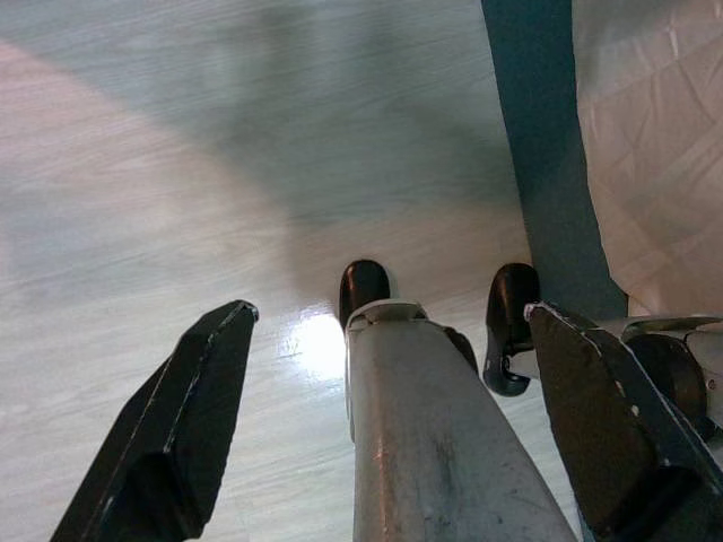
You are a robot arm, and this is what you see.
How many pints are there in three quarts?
There are six pints in three quarts.

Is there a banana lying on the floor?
No, there isn't one.

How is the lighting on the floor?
The lighting is uneven, with a bright glare spot near the middle and a large shadow across the top.

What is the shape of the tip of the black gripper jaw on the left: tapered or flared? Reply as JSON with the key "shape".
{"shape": "tapered"}

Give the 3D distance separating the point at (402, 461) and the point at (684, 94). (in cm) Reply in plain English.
My estimate is 35.1 cm.

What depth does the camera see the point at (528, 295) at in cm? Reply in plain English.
The depth is 59.9 cm.

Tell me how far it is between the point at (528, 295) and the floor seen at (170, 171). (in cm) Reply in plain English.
~49.3 cm

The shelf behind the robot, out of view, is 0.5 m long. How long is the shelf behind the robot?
0.5 m

